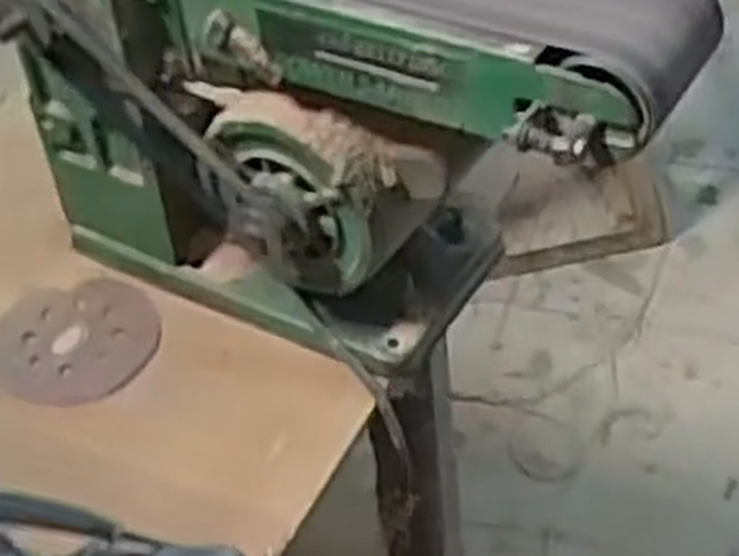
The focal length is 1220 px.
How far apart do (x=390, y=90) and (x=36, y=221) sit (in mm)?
366

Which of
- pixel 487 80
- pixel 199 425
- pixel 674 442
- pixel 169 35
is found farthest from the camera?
pixel 674 442

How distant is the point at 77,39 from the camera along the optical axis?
728mm

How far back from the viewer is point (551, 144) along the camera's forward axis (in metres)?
0.608

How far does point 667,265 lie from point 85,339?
3.736 ft

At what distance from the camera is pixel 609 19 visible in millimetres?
617

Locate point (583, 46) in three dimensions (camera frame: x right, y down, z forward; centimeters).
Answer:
(10.9, -11.8, 61.1)

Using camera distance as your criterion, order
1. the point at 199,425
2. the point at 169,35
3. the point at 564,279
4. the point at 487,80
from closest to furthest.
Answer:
1. the point at 487,80
2. the point at 169,35
3. the point at 199,425
4. the point at 564,279

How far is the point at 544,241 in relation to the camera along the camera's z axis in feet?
5.955

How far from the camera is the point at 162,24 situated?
72.0 centimetres

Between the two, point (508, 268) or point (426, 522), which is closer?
point (426, 522)

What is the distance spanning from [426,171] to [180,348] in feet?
0.764

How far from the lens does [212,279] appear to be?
862mm

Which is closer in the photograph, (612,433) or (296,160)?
(296,160)

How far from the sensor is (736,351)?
67.11 inches

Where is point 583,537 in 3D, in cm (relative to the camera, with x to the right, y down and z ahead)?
(26.3, 31.9, 149.3)

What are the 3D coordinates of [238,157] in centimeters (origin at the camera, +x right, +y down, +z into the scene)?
(-8.1, -7.5, 75.7)

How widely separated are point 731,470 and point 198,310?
947mm

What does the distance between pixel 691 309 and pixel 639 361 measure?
5.09 inches

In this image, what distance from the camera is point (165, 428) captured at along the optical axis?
31.27 inches

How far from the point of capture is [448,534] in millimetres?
1248

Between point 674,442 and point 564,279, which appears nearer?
point 674,442

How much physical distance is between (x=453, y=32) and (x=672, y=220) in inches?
51.49
